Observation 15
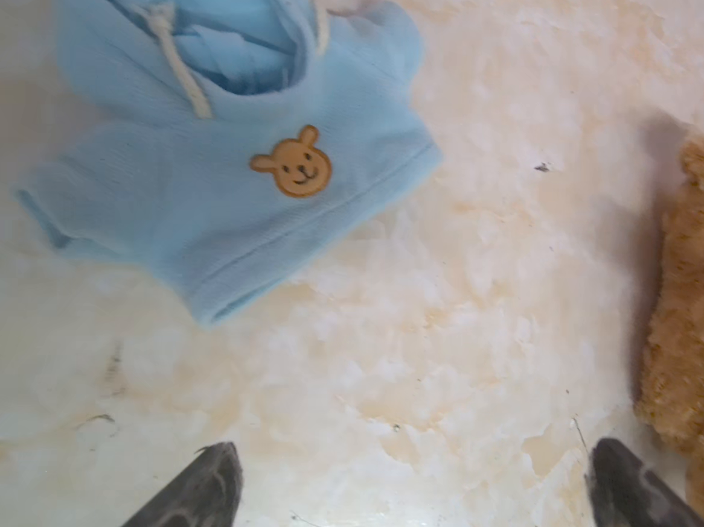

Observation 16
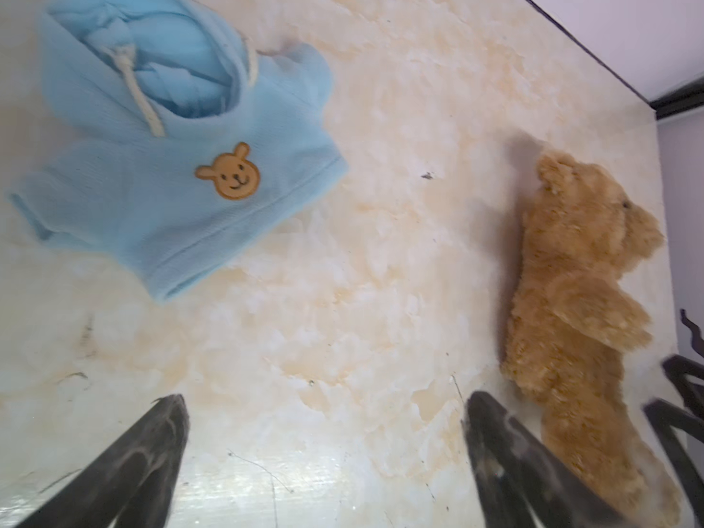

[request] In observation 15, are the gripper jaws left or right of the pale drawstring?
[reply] right
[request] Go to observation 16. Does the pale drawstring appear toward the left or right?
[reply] left
